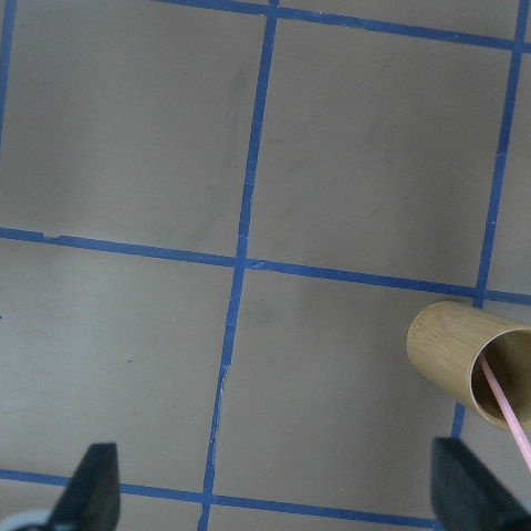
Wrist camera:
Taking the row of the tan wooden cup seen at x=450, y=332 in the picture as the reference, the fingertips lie below it.
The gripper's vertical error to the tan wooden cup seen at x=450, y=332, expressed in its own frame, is 2.8 cm down.
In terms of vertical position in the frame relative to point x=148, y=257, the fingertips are further down.
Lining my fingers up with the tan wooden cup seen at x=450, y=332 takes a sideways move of 16.8 cm to the right.
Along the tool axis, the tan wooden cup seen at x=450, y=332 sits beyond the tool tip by 26.8 cm.
